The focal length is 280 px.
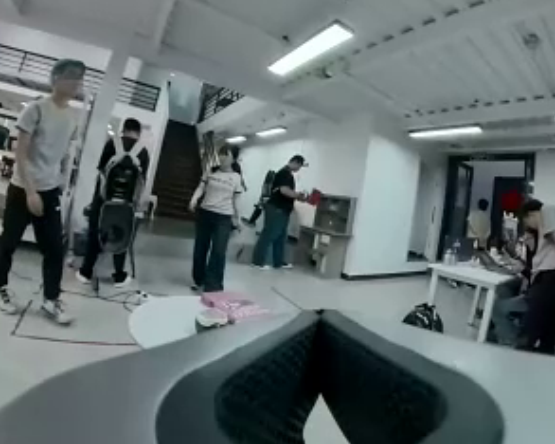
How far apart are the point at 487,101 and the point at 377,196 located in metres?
2.208

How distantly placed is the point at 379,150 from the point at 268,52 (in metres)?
2.338

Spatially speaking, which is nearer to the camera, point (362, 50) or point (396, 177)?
point (362, 50)

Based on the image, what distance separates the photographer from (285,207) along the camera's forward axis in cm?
393.4

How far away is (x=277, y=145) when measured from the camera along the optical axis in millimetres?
6044

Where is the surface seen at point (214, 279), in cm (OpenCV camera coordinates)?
(-62.9, 58.5, 289.2)

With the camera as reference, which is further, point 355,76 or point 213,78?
point 213,78

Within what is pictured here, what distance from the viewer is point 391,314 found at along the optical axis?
10.028 ft

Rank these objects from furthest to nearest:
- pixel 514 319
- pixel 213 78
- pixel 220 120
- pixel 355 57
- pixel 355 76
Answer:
pixel 220 120 → pixel 213 78 → pixel 355 76 → pixel 355 57 → pixel 514 319

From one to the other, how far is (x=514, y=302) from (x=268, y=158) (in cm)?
534.3

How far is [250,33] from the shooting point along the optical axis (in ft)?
9.108

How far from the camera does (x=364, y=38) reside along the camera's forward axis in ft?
7.986

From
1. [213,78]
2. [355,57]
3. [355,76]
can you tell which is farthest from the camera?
[213,78]

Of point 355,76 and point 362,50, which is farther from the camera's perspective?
point 355,76

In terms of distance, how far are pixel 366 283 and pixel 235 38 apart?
12.626ft

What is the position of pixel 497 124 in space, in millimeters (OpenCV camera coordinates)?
(3460, -1453, 3515)

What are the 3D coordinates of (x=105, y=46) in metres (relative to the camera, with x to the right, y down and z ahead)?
(-2.325, -2.167, 3.035)

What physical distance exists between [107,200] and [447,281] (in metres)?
5.289

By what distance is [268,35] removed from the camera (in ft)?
8.876

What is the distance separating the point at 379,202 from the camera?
4439 millimetres

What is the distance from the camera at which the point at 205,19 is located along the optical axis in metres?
2.638

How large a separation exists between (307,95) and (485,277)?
145.63 inches

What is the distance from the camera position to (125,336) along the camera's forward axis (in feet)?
6.064
